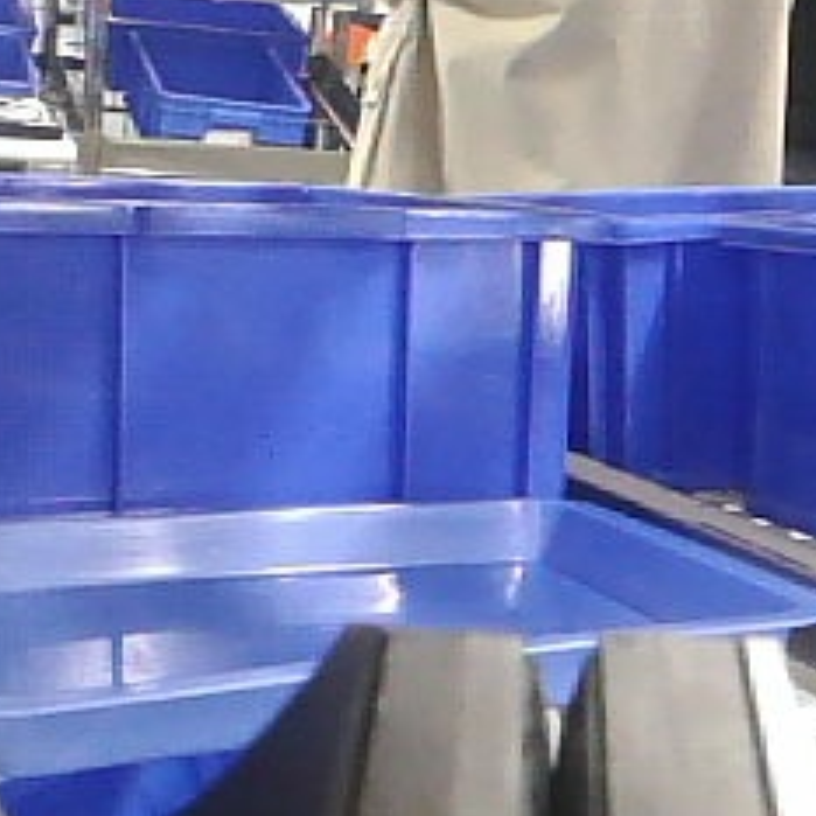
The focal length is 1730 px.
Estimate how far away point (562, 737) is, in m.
0.102
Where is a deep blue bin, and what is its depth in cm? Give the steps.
Location: (50, 355)
Edge pixels: (183, 505), (193, 204)
Apparent size = sqrt((193 - 183)^2 + (505 - 204)^2) = 301 px
Physical size ≈ 13.6 cm
Distance from the camera = focal length * physical size / apparent size = 1730 * 13.6 / 301 = 78.2 cm
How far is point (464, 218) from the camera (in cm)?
82.6
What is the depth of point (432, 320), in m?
0.822
